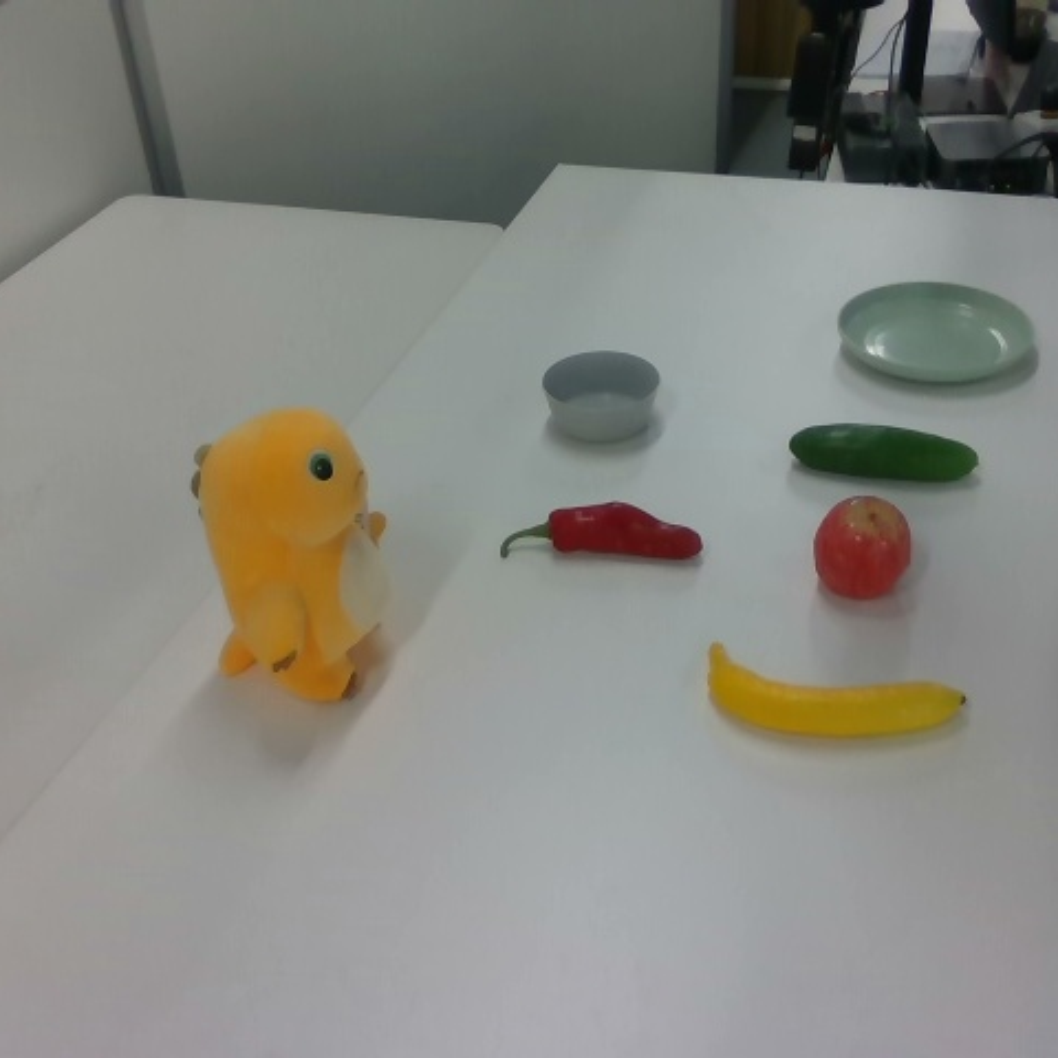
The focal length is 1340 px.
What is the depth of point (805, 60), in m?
0.97
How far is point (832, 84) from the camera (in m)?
1.00
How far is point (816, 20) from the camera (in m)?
0.98
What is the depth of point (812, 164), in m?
1.03
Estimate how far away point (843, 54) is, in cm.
99.9
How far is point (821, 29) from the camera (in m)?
0.98
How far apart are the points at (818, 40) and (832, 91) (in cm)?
4.8
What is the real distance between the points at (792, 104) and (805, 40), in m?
0.04
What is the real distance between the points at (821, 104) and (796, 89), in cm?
2.1
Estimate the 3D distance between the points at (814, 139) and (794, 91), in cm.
5.0
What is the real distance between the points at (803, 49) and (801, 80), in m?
0.02
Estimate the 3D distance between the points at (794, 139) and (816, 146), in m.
0.02
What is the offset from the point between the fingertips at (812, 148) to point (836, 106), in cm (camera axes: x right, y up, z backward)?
2.4, 3.9, -1.8
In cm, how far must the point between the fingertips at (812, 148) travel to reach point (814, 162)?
5.1
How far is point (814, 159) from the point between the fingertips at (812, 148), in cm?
5.1
